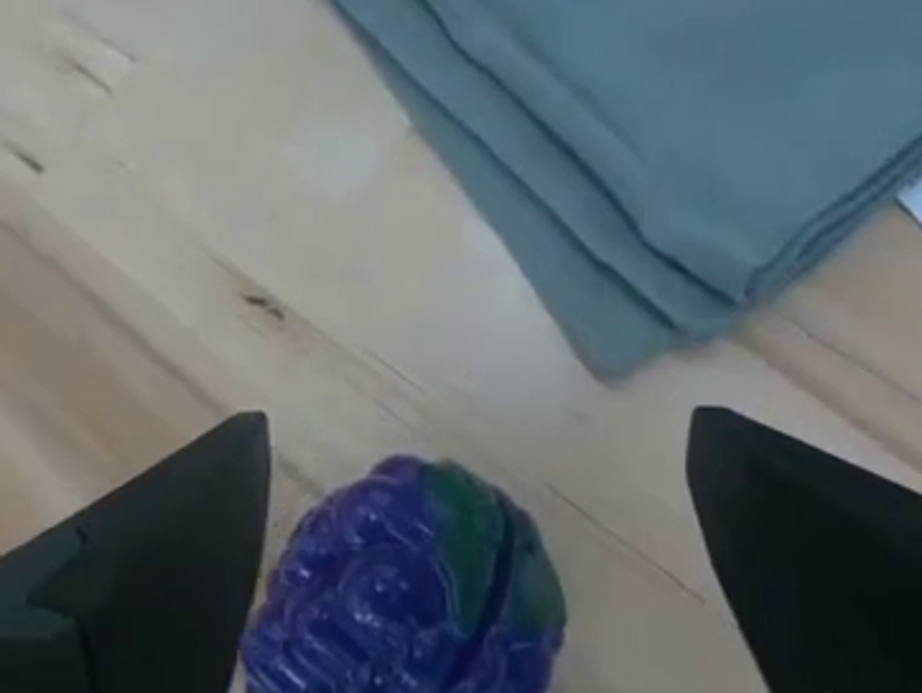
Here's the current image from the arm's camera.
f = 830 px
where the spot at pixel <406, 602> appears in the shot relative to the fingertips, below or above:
below
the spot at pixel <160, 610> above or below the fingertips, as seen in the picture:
below
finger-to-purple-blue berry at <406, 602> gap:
3 centimeters
